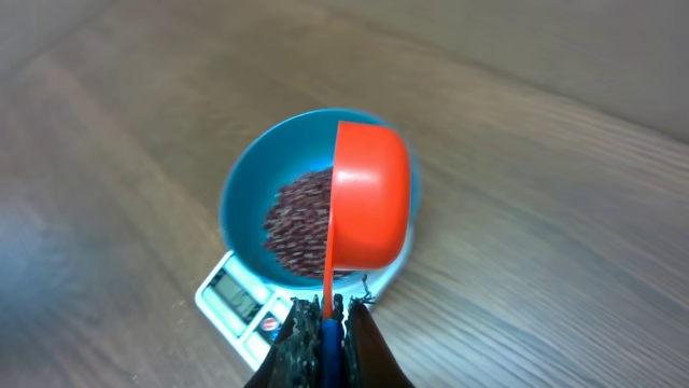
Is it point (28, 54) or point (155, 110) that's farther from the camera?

point (28, 54)

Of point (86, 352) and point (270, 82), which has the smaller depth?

point (86, 352)

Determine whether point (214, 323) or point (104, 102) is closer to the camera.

point (214, 323)

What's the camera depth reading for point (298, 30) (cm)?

57.7 centimetres

